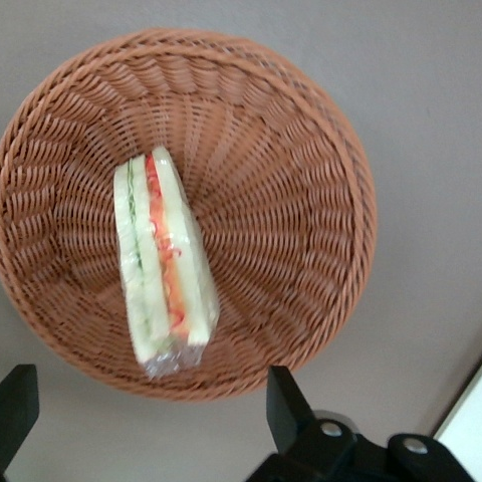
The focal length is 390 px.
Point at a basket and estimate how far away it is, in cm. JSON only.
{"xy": [312, 122], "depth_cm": 25.7}
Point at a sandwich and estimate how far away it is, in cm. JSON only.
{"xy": [162, 265], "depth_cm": 25.4}
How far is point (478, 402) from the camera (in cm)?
38.6
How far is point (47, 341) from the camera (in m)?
0.334
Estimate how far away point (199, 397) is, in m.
0.340
